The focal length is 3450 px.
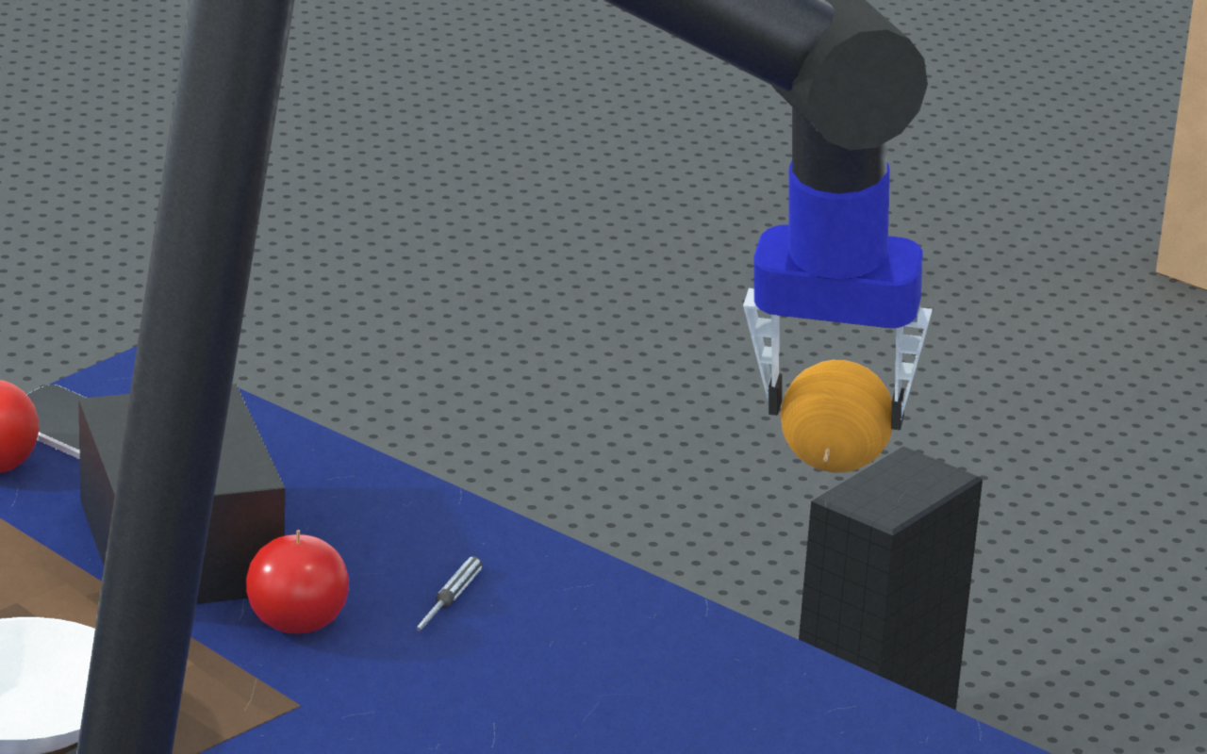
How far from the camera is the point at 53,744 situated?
230.0cm

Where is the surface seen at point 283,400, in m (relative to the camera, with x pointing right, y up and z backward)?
(-0.414, -0.030, -4.462)

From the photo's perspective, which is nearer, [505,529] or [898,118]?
[898,118]

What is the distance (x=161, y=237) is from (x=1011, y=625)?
7.560 feet

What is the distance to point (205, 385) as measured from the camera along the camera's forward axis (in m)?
1.920

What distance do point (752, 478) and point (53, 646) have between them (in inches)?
79.00

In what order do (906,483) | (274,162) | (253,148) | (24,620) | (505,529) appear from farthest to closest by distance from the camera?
1. (274,162)
2. (906,483)
3. (505,529)
4. (24,620)
5. (253,148)

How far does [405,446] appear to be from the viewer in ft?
14.327

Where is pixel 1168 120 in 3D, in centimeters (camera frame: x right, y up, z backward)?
(89.8, 40.8, -547.3)

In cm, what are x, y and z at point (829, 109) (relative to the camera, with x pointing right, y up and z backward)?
(12.5, 14.8, -191.2)

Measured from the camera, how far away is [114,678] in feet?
6.542

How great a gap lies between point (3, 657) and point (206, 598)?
17.3 cm

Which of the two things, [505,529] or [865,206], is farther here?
[505,529]

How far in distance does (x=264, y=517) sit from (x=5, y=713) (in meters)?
0.249

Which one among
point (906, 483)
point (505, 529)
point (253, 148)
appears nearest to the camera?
point (253, 148)

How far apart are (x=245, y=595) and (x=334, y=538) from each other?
11.3cm

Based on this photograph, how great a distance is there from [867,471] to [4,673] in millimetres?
1403

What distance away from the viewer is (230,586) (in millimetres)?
2524

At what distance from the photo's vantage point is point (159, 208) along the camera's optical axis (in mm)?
1894

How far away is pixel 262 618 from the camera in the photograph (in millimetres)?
2478

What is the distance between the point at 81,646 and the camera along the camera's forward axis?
2.412 metres

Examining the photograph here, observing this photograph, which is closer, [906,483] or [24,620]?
[24,620]

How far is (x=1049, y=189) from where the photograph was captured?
520.1cm
